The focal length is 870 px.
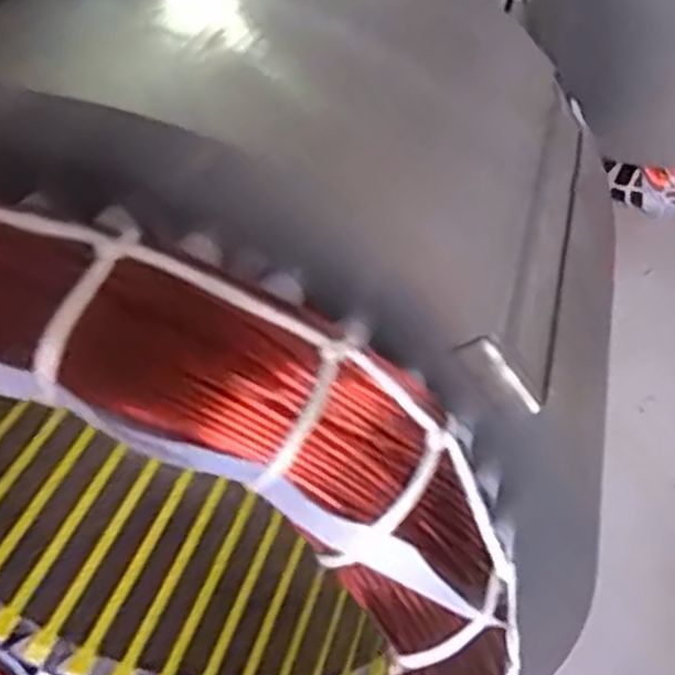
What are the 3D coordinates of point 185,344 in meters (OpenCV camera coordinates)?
(-0.016, 0.001, 0.103)

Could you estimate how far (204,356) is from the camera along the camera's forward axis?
10.3cm

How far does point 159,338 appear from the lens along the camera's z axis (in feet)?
0.337

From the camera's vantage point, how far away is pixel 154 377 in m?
0.101

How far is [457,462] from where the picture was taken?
0.110 metres

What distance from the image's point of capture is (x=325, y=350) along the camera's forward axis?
4.17 inches

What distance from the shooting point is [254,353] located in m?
0.105

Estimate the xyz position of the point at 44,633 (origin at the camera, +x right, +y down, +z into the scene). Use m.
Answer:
(-0.062, 0.064, 0.193)

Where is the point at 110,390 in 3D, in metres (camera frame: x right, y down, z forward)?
(-0.024, 0.006, 0.100)

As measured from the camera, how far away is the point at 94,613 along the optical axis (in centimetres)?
19.9

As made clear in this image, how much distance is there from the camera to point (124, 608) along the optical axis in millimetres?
201

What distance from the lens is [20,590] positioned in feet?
0.634
